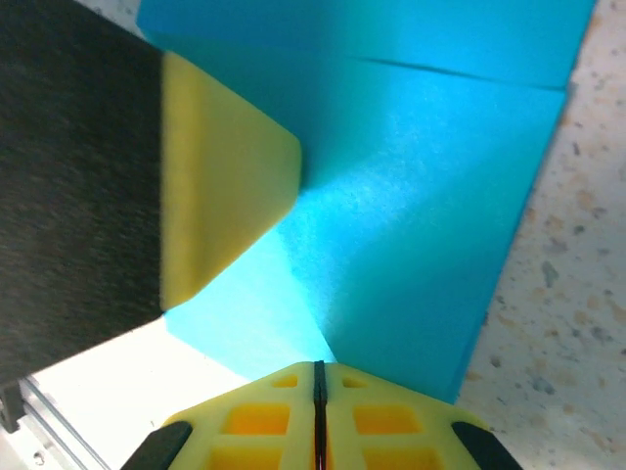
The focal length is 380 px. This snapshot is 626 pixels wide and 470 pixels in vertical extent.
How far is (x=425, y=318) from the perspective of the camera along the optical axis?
80 millimetres

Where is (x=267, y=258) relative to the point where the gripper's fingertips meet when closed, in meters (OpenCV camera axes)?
(-0.013, -0.029, 0.006)

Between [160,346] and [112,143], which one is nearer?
[112,143]

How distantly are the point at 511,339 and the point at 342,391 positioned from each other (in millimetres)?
33

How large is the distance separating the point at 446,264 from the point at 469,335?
1.5cm

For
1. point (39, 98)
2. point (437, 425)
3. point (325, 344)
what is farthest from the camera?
point (325, 344)

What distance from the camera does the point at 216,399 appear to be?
0.232ft

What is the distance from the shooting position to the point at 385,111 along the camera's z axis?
0.233 ft

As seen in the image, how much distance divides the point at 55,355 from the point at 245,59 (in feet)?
0.222

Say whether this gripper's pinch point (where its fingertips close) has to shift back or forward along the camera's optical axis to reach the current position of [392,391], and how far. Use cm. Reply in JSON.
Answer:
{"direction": "back", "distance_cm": 2.0}

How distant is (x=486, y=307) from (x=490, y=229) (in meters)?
0.016

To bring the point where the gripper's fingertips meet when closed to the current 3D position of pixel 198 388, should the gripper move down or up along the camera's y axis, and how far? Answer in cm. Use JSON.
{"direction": "down", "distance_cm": 1.9}

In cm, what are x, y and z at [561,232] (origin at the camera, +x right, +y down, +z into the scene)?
(4.0, -0.1, 6.2)

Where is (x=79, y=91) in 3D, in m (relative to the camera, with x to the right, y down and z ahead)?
(-0.026, -0.016, 0.042)

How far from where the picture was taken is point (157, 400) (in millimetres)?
157

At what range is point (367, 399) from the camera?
0.231 ft

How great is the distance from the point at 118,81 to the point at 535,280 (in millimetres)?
70

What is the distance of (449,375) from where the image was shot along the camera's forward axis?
0.266ft

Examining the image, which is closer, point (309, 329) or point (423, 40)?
point (423, 40)

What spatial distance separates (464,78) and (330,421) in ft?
0.199

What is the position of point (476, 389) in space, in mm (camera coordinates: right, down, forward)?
(34, 31, 79)

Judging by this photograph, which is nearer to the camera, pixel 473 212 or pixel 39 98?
pixel 39 98

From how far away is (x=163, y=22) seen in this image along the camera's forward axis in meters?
0.093

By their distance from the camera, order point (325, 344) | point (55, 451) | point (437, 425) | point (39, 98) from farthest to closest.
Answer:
point (55, 451) > point (325, 344) > point (437, 425) > point (39, 98)

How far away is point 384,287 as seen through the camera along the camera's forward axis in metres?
0.083

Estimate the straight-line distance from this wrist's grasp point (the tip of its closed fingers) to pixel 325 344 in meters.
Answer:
0.009

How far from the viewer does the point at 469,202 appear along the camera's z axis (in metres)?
0.068
